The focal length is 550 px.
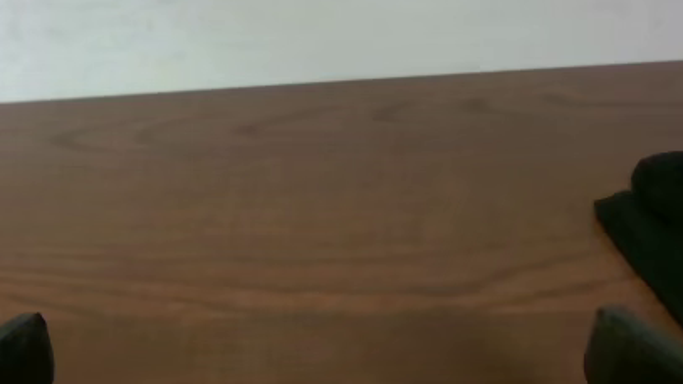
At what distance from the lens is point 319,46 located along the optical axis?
0.567 m

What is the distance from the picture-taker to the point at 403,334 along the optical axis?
0.308 meters

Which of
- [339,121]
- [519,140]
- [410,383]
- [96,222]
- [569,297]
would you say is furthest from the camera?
[339,121]

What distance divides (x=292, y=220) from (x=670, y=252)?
240 mm

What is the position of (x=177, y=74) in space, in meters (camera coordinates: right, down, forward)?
(-0.184, -0.131, 0.592)

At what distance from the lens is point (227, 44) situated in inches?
22.44

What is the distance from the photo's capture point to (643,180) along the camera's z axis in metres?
0.385

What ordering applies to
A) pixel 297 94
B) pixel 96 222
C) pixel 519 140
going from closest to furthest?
pixel 96 222
pixel 519 140
pixel 297 94

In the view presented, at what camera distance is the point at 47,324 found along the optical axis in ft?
1.089

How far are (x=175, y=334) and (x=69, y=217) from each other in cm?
17.1

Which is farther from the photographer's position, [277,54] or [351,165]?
[277,54]

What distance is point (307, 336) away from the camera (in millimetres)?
311

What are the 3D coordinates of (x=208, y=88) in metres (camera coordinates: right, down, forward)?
(-0.149, -0.117, 0.600)

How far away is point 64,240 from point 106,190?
2.53 inches

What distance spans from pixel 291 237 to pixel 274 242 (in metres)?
0.012

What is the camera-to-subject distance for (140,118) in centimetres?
55.6

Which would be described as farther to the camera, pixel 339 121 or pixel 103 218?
pixel 339 121

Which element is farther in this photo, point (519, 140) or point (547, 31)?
point (547, 31)

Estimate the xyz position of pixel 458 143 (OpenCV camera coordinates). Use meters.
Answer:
(0.099, -0.042, 0.466)

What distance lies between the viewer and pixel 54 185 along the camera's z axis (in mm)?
464

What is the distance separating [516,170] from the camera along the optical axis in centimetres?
42.8

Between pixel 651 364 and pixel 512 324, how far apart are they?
0.239m

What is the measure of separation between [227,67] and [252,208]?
235 millimetres
